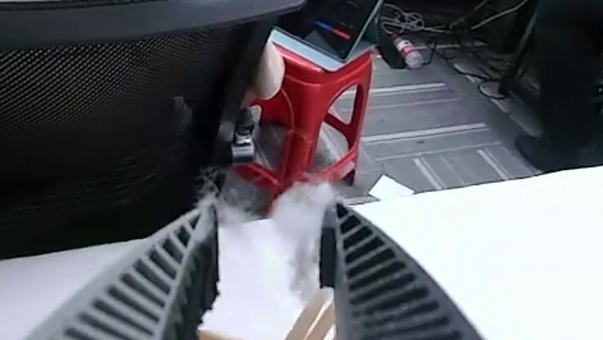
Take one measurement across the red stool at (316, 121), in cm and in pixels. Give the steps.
Actual size ≈ 29.0 cm
Endpoints: (262, 112), (361, 129)
Size in the image = √((361 - 262)² + (129 - 112)²) = 100 px
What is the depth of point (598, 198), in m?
0.568
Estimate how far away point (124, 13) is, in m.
0.436
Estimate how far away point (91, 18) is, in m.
0.428
